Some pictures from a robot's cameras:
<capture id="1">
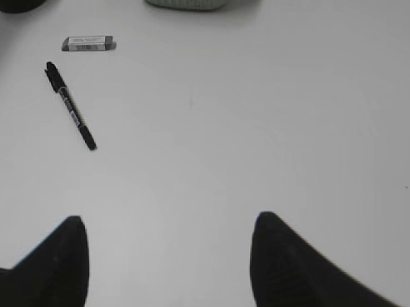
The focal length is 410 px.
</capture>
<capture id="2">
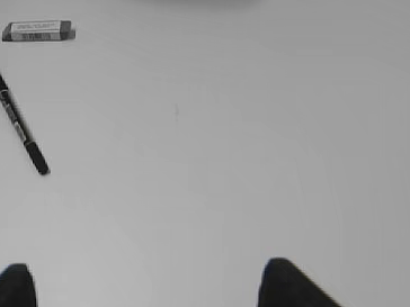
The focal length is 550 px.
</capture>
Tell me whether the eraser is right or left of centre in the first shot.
left

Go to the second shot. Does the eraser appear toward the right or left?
left

